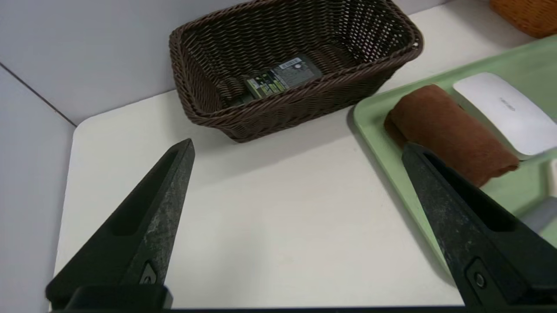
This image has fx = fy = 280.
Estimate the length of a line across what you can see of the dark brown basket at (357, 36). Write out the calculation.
Actual size ≈ 29.7 cm
Opposite edges: (178, 94), (408, 19)
Size in the image = √((408 − 178)² + (94 − 19)²) = 242 px
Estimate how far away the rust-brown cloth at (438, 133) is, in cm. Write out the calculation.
Actual size ≈ 12.5 cm
Opposite edges: (400, 100), (490, 178)
Size in the image = √((490 − 400)² + (178 − 100)²) = 119 px
Depth = focal length × actual size / size in the image = 280 × 12.5 / 119 = 29.4 cm
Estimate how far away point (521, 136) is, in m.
0.324
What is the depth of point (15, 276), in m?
0.300
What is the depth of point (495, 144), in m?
0.286
